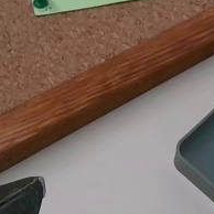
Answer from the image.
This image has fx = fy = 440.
The distance between the lens and the spot at pixel (x=129, y=147) is 0.204 meters.
The distance between the lens and the spot at pixel (x=90, y=60) is 0.216 meters.
The range from the camera to the spot at pixel (x=181, y=171) is 0.196 meters.
Seen from the camera, the spot at pixel (x=196, y=120) lies at a depth of 0.212 meters.
Seen from the camera, the spot at pixel (x=25, y=83) lies at a depth of 0.210 meters.
The spot at pixel (x=196, y=120) and the spot at pixel (x=177, y=35) are 0.045 meters apart.
